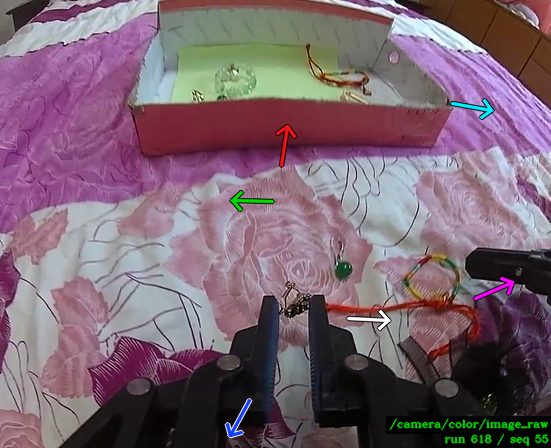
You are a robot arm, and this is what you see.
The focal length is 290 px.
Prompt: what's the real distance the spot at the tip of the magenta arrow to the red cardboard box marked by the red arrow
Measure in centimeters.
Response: 18.4 centimetres

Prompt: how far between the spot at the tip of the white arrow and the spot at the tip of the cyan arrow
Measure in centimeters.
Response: 46.3 centimetres

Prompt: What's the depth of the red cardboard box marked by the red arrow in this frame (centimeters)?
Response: 20.6 centimetres

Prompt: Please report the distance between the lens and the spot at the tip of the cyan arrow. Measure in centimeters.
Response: 38.0 centimetres

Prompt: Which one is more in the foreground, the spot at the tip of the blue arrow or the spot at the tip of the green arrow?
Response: the spot at the tip of the blue arrow

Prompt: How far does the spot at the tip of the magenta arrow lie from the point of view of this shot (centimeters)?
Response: 12.6 centimetres

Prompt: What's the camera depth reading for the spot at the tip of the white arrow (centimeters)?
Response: 14.9 centimetres

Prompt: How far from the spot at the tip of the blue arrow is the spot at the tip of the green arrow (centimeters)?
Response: 13.7 centimetres

